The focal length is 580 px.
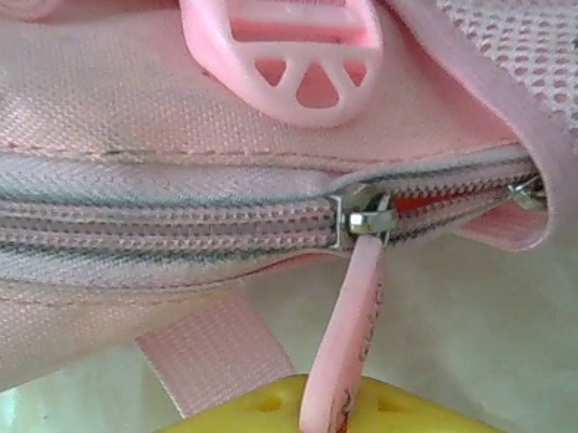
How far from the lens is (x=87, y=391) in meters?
0.219

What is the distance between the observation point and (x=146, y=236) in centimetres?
9.1

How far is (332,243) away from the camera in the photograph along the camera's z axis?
0.318ft

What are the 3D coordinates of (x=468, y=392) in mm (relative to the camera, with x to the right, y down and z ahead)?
(52, 51, 168)

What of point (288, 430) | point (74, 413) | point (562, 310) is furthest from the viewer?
point (74, 413)

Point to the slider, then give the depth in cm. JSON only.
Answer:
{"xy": [364, 215], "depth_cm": 9.5}

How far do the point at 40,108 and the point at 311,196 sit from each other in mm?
44

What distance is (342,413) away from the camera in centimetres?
7.7

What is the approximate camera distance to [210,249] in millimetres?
94

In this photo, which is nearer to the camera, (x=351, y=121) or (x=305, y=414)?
(x=305, y=414)

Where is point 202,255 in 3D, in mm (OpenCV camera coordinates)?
(-14, 6, 94)

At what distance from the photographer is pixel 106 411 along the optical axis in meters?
0.211

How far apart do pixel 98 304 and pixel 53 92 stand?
34mm

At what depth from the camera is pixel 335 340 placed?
0.081m

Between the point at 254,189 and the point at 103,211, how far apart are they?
0.023 meters

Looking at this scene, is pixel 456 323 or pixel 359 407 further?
pixel 456 323

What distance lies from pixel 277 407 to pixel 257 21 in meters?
0.062

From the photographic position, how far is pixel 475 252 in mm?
192
